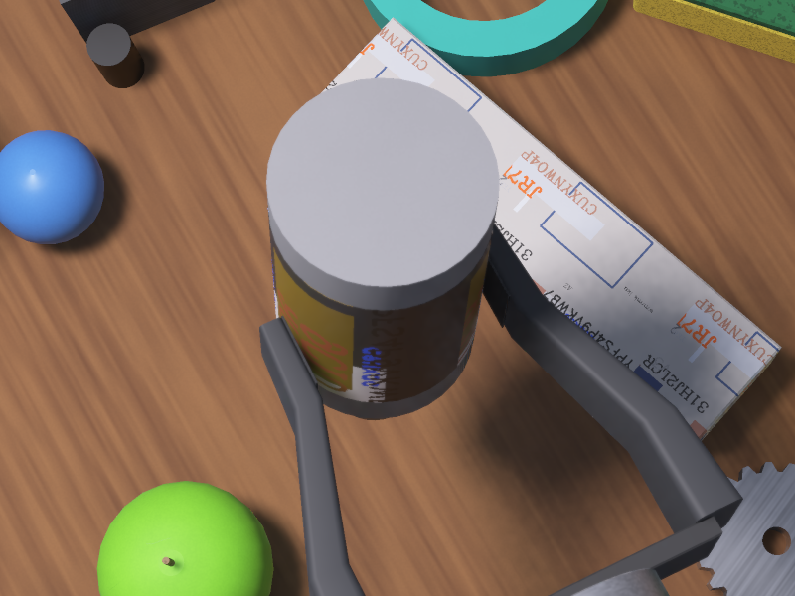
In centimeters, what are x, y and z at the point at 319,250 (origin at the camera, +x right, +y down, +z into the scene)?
(-2.0, -1.2, 48.6)

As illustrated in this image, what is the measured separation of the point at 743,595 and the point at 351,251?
268 millimetres

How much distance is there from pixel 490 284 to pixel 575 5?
0.658ft

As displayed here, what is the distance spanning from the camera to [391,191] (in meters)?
0.493

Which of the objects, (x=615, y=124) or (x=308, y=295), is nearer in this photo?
(x=308, y=295)

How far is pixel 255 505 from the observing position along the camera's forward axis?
0.718m

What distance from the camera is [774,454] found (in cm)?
70.9

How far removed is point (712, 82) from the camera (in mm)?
740

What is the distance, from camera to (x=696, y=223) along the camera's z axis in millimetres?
729

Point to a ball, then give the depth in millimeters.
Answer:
(49, 187), 706 millimeters

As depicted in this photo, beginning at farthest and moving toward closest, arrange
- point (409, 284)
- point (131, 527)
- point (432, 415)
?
1. point (432, 415)
2. point (131, 527)
3. point (409, 284)

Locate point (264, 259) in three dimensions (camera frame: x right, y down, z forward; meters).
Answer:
(-0.050, -0.015, 0.737)

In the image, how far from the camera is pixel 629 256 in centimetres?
69.3

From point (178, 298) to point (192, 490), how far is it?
9.1 centimetres

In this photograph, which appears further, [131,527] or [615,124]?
[615,124]

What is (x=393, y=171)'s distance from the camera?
495mm

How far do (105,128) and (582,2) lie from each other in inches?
7.48

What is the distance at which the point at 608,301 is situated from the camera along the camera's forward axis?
690 millimetres
